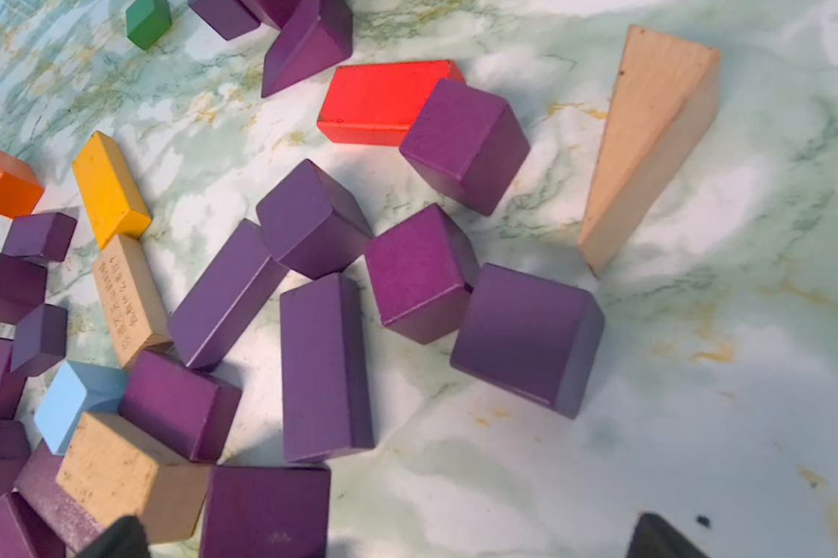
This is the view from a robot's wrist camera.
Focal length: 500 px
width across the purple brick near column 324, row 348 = 31 mm
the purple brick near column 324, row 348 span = 59 mm
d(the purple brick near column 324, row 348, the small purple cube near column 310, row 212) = 47 mm
